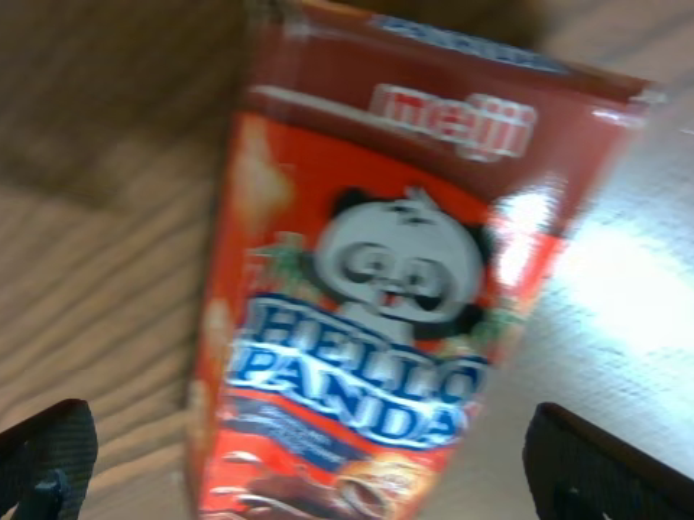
Query: How much should the claw move across and up or down to aim at the red snack bag at (428, 139)? Answer in cm.
Result: right 2.1 cm, up 5.6 cm
